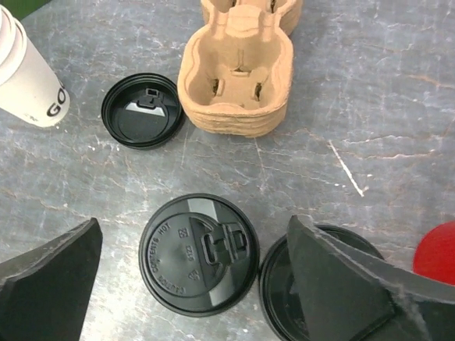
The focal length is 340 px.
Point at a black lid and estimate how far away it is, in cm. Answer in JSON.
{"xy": [200, 242], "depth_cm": 24.0}
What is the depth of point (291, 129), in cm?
37.8
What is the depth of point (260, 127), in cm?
32.1
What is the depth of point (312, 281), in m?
0.119
